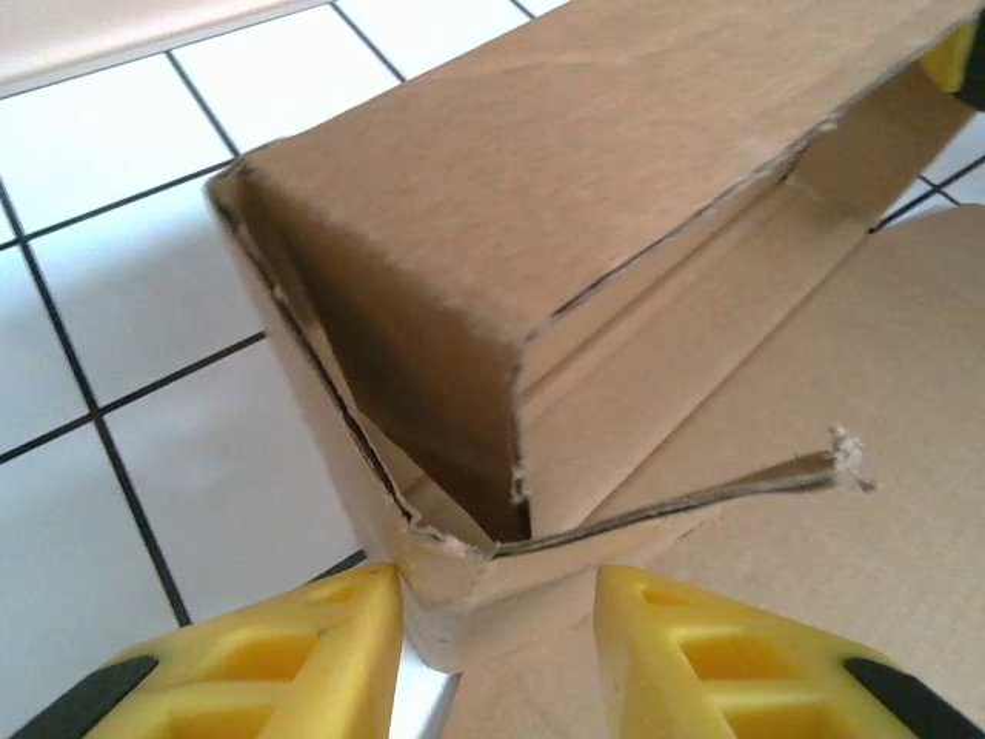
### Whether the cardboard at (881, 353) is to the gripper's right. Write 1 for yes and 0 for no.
1

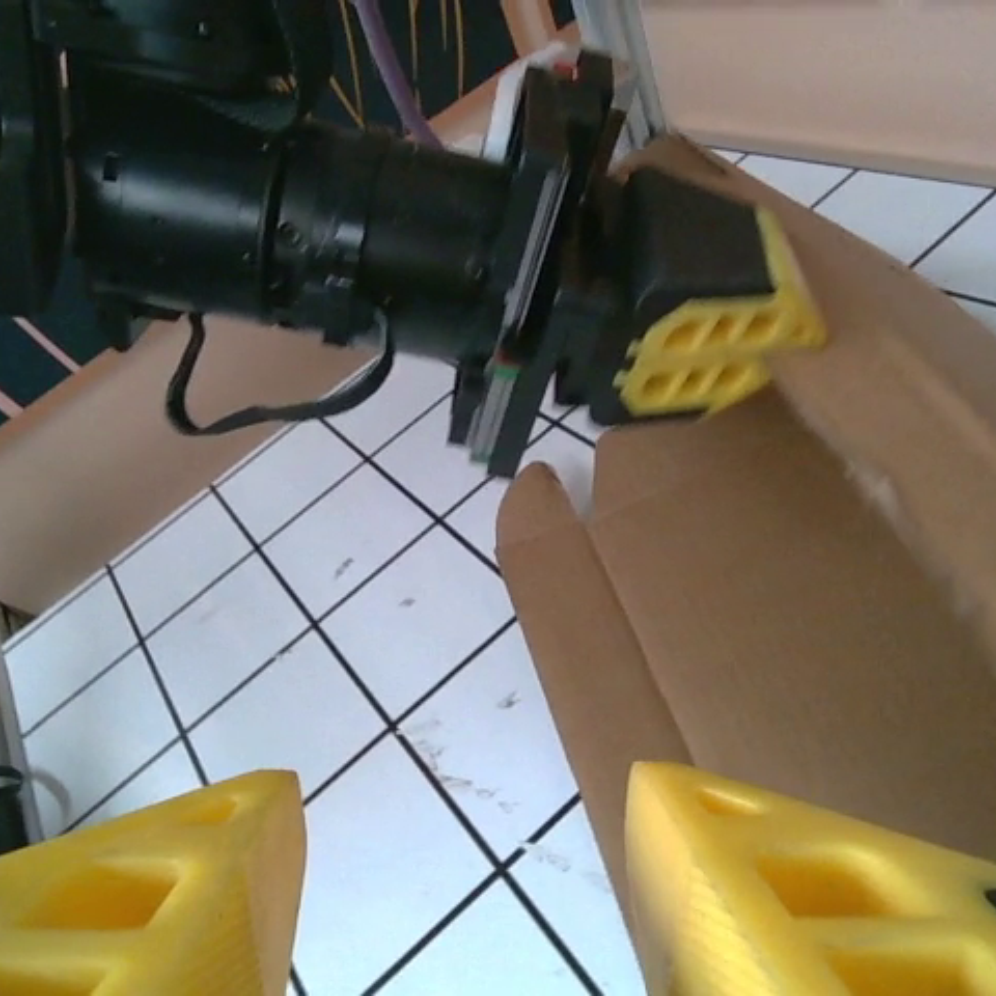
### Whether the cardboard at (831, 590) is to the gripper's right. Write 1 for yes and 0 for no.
1

